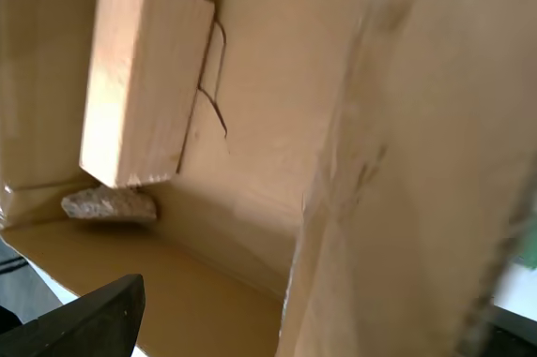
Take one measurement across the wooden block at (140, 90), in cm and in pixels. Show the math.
Physical span ≈ 6.7 cm
Opposite edges: (89, 84), (194, 97)
Span in the image = √((194 - 89)² + (97 - 84)²) = 106 px
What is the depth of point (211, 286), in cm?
25.2
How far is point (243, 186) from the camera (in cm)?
25.1
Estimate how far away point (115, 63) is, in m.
0.21
